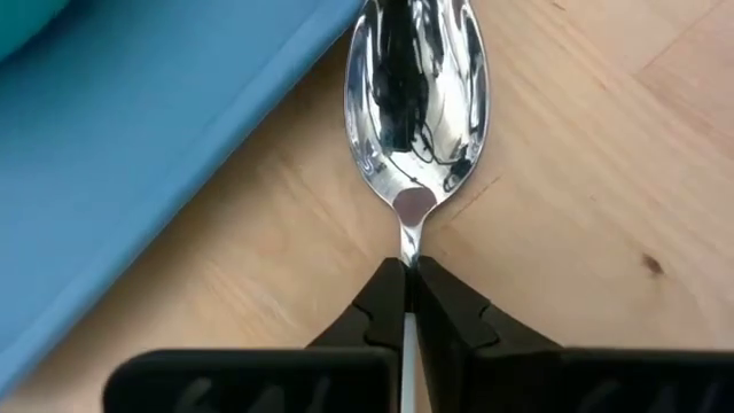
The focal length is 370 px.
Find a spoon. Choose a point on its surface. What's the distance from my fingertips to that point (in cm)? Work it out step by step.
Where the fingertips would meet: at (404, 271), depth ≈ 10.9 cm
Spoon: at (415, 93), depth ≈ 10.0 cm
Ahead = object depth - fingertip depth = 10.0 - 10.9 = -0.9 cm
Right of the fingertips ≈ 0.2 cm
Down from the fingertips ≈ -5.0 cm
Distance = sqrt(ahead^2 + right^2 + down^2) = sqrt((-0.9)^2 + 0.2^2 + (-5.0)^2) = 5.1 cm
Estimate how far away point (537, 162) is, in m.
0.107
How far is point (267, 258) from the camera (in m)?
0.119
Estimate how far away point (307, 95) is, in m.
0.121
